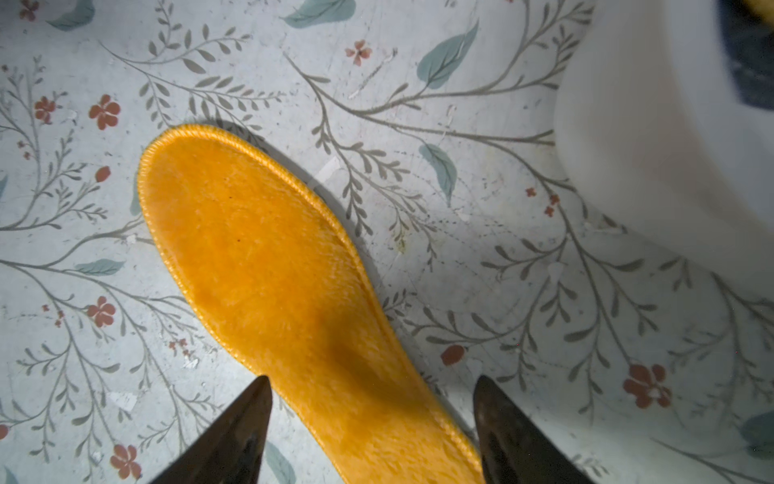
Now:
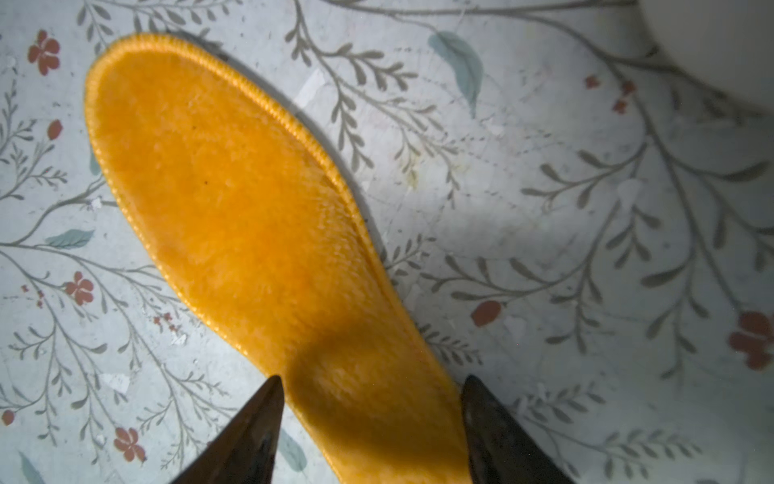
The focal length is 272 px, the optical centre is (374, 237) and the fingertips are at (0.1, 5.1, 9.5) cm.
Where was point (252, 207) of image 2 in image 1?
[276, 260]
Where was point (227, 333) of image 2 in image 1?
[253, 364]
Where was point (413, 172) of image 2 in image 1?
[402, 241]
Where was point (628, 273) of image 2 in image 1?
[555, 330]
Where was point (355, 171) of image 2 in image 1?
[358, 236]
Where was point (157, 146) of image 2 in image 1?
[198, 211]
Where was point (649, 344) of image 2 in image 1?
[570, 386]
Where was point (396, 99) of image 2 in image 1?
[393, 186]
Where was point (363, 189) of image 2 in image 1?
[363, 250]
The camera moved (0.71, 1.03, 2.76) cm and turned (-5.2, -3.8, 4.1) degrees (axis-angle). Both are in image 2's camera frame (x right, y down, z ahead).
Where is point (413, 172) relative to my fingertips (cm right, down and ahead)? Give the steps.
In image 1: (402, 241)
Lens distortion: small, but non-square pixels can throw off triangulation
Depth ≈ 9.3 cm
Right of the camera = (x − centre x) × depth ÷ focal length = (413 − 374) × 9.3 ÷ 272 = 1.3 cm
Down from the camera = (y − centre y) × depth ÷ focal length = (172 − 237) × 9.3 ÷ 272 = -2.2 cm
From the fingertips = (right, down, depth) − fingertips = (1.3, -2.2, 9.3) − (0.1, 5.1, 9.5) = (1.2, -7.3, -0.2) cm
Between the fingers? no
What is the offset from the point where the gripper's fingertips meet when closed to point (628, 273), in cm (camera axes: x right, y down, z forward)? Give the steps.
In image 1: (555, 330)
Lens distortion: small
Without the rotation = (555, 330) rotated by (5.2, 3.8, -4.1) degrees = (583, 293)
Parallax in x = 583 − 628 = -45 px
Pixels from centre = 583 − 374 = 209 px
Depth = (focal length × move right − pixels from centre × move ahead) ÷ parallax = (272 × 0.71 − 209 × 2.76) ÷ (-45) = (193.12 − 576.84) ÷ (-45) = -383.72 ÷ (-45) = 8.5 cm
Right of the camera = (x − centre x) × depth ÷ focal length = (628 − 374) × 8.5 ÷ 272 = 7.9 cm
Down from the camera = (y − centre y) × depth ÷ focal length = (273 − 237) × 8.5 ÷ 272 = 1.1 cm
From the fingertips = (right, down, depth) − fingertips = (7.9, 1.1, 8.5) − (0.1, 5.1, 9.5) = (7.8, -4.0, -1.0) cm
Between the fingers? no
